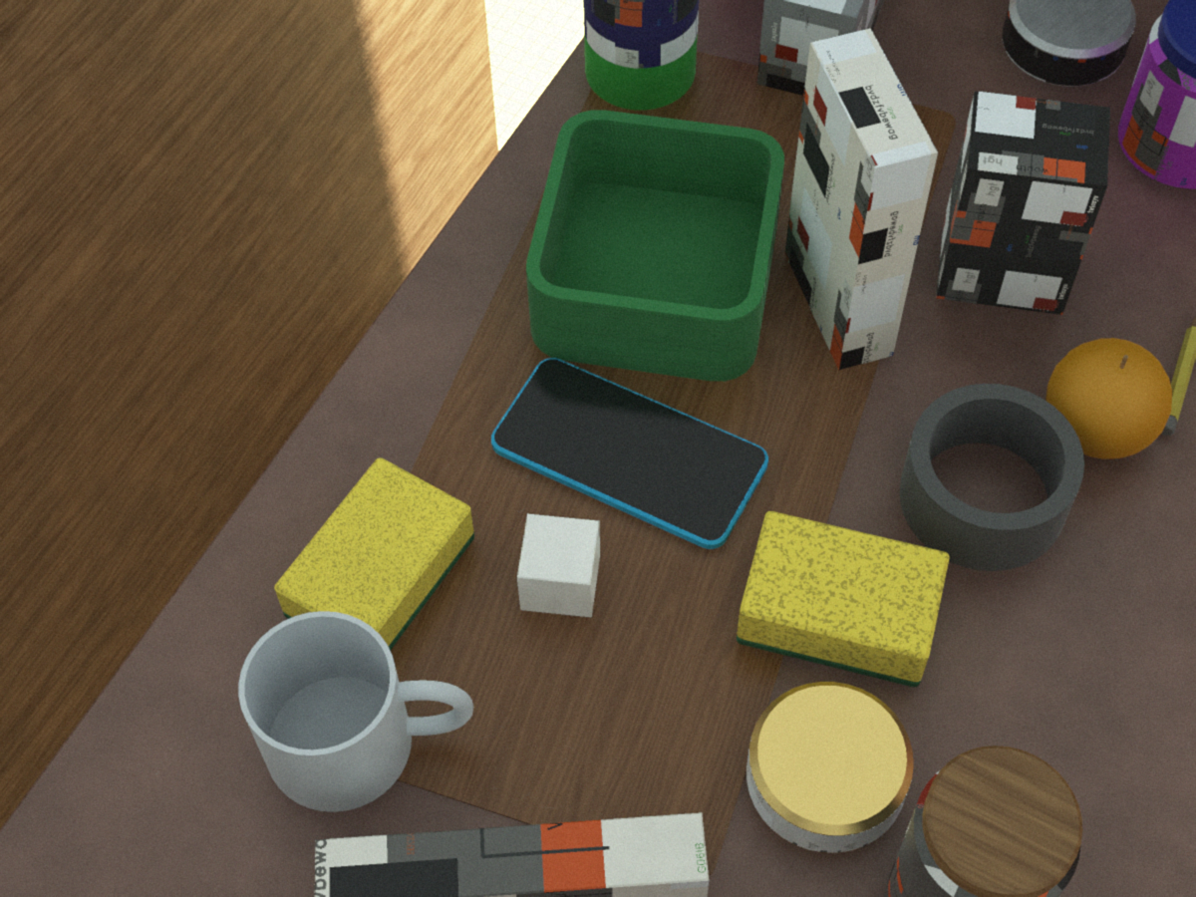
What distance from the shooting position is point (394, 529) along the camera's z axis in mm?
998

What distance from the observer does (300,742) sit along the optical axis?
965mm

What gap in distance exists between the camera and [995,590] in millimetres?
1015

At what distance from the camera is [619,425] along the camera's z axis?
106.5 cm

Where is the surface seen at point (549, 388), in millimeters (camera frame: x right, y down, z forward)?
(-29, -36, 1080)

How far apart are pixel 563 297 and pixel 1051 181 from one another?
287 millimetres

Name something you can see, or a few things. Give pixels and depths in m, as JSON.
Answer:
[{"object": "cube", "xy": [559, 565], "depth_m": 0.979}, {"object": "phone", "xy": [631, 452], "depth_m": 1.055}]

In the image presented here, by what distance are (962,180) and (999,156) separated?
0.099 feet

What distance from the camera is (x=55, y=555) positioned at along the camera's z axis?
1511 millimetres

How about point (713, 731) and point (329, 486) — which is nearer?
point (713, 731)

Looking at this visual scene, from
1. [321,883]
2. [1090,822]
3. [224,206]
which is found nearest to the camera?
[321,883]

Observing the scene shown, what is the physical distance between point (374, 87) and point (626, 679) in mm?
878

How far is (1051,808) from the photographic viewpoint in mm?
802

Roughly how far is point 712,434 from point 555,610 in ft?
0.481

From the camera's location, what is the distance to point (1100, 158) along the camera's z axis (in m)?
1.020

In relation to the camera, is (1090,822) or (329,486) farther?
(329,486)

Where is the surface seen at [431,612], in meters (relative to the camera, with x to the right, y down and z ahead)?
(-0.094, 0.093, 1.010)

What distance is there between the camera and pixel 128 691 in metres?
0.989
